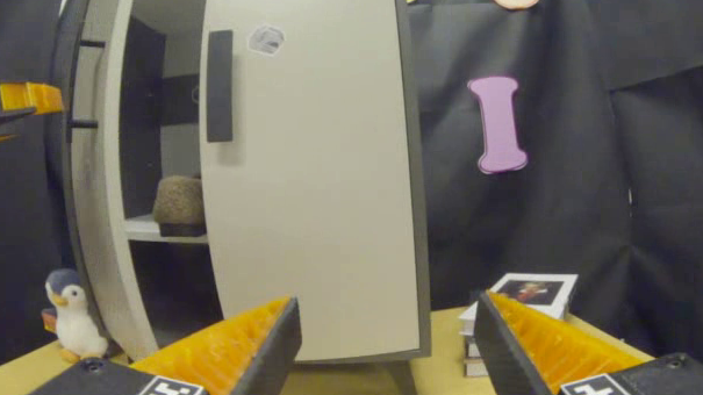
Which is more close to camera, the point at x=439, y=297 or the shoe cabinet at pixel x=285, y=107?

the shoe cabinet at pixel x=285, y=107

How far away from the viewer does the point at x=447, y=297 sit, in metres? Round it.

1.00 metres

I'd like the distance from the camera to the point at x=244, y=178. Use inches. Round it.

17 inches

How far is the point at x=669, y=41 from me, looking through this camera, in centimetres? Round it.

63 centimetres

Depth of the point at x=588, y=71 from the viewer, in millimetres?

892 millimetres

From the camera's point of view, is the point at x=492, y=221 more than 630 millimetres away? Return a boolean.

true

